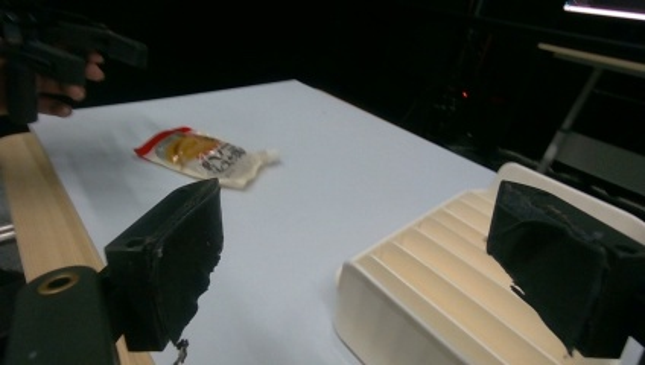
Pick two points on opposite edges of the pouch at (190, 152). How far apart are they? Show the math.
Actual size ≈ 15.8 cm
Endpoints: (146, 140), (258, 171)
Apparent size = sqrt((258 - 146)^2 + (171 - 140)^2) = 116 px
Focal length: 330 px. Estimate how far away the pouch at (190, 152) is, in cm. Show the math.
Distance = focal length * actual size / apparent size = 330 * 15.8 / 116 = 44.9 cm
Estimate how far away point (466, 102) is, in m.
2.045
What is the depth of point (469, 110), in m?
2.093
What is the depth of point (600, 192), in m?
1.846
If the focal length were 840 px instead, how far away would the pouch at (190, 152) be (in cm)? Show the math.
Distance = focal length * actual size / apparent size = 840 * 15.8 / 116 = 114.4 cm
